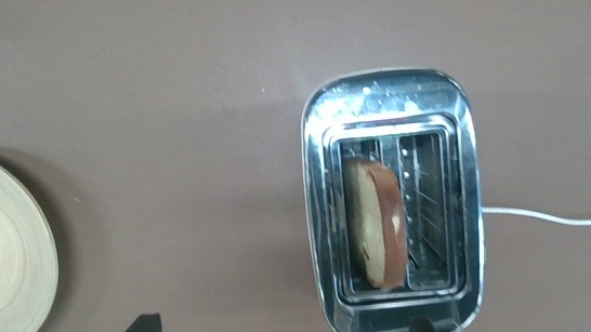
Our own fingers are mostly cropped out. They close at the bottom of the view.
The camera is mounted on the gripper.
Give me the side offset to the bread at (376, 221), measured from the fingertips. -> 59 millimetres to the right
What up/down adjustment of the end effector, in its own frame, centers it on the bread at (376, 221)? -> 3 millimetres up
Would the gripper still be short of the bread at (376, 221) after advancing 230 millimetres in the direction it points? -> no
